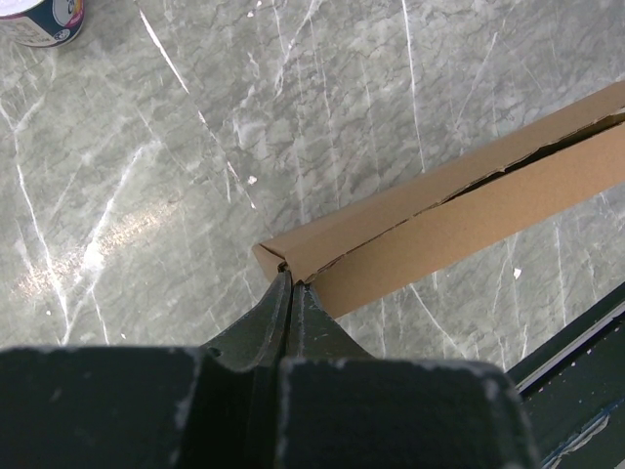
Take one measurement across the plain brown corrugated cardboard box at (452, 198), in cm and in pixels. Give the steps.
Actual size ≈ 4.5 cm
Endpoints: (439, 168), (476, 250)
Apparent size = √((476 − 439)² + (250 − 168)²) = 90 px
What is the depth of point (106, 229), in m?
0.262
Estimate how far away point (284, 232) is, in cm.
29.0
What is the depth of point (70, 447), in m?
0.029
